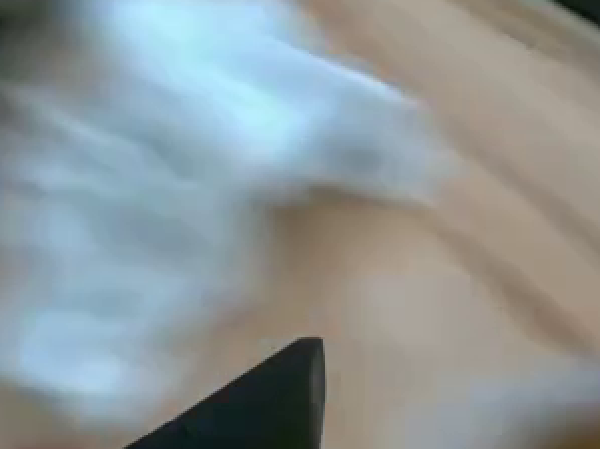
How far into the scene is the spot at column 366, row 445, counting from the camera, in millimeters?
311
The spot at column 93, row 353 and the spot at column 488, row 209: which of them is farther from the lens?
spot at column 93, row 353
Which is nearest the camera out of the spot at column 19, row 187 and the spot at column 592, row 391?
spot at column 592, row 391
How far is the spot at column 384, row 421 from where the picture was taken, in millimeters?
311
